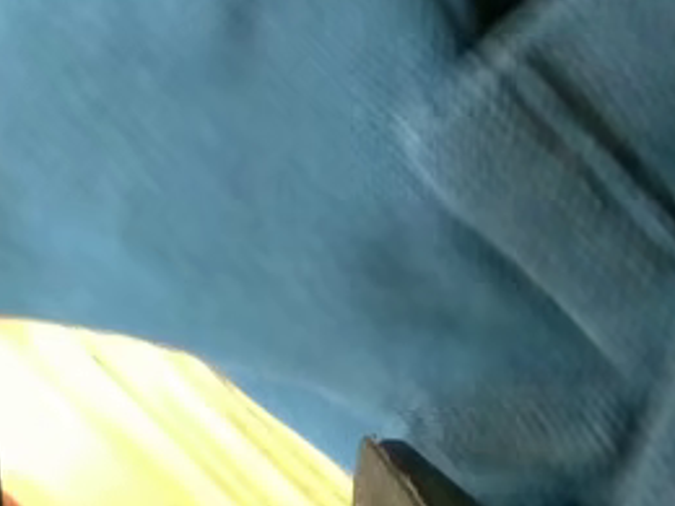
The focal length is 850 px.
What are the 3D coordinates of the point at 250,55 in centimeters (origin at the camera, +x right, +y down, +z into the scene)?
(-1.0, -2.3, 9.8)

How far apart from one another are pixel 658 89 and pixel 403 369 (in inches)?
1.90

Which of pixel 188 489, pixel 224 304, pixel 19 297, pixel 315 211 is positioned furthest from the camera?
pixel 188 489

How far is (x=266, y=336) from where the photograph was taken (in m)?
0.127

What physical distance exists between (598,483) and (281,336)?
0.045 m

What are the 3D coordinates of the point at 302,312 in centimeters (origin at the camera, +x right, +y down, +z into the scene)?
(-0.5, 0.8, 11.8)

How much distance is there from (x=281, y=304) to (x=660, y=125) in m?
0.056

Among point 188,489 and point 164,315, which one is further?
point 188,489

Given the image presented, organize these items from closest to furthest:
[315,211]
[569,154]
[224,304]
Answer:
[569,154], [315,211], [224,304]

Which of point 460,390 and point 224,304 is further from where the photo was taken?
point 224,304

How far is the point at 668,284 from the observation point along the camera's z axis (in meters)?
0.087

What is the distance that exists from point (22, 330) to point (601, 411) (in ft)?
0.610

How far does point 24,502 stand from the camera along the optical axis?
0.279m

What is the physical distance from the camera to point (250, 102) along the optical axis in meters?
0.102

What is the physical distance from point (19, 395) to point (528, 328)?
7.86 inches

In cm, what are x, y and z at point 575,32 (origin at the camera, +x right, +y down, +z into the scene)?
(2.1, -2.0, 7.9)

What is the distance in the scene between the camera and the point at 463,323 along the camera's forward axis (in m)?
0.103

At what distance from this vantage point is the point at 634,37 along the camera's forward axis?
7.8 centimetres

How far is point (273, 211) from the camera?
109mm

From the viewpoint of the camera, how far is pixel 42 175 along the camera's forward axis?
0.440ft

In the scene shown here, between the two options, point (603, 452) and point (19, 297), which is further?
point (19, 297)

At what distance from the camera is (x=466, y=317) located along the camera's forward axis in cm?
10.2
